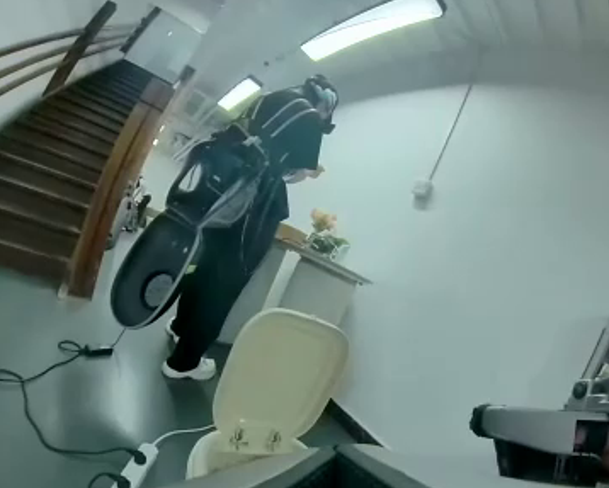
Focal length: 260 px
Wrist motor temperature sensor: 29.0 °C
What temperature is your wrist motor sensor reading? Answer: My wrist motor sensor reads 29.0 °C.
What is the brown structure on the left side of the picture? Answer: A staircase
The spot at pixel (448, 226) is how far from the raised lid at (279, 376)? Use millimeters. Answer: 1195
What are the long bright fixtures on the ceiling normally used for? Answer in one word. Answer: Lighting
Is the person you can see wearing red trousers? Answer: No, they are black.
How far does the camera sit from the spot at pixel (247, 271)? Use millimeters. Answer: 1126
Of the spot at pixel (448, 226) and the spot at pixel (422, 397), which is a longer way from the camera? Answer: spot at pixel (448, 226)
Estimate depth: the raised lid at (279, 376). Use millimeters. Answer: 373
